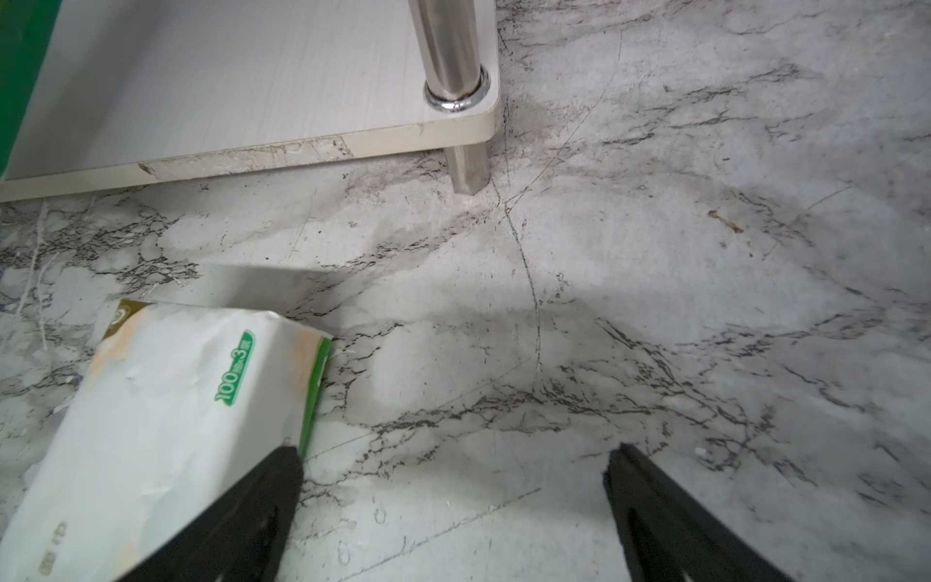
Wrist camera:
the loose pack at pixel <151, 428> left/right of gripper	left
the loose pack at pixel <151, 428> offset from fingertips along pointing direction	27 millimeters
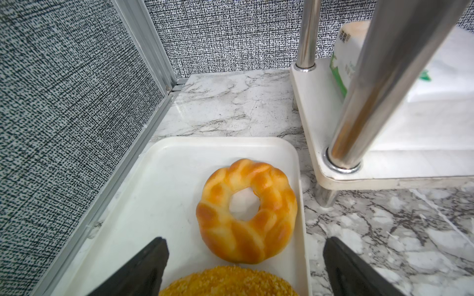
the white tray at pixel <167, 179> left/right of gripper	left
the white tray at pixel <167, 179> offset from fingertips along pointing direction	123 millimeters
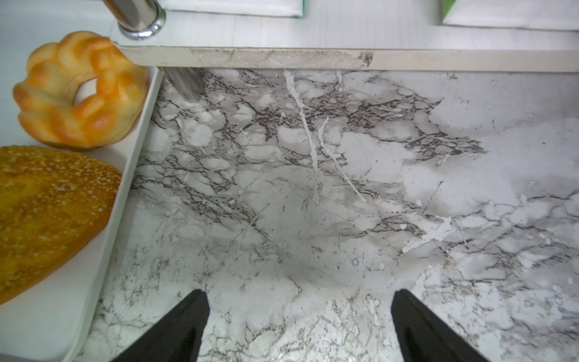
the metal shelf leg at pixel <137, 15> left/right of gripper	left
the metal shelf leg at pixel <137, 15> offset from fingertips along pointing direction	88 millimeters
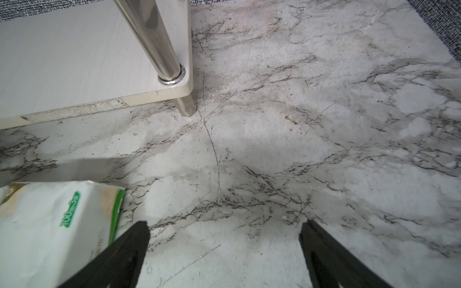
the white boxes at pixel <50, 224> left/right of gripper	left
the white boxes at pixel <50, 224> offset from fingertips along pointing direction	28 millimeters
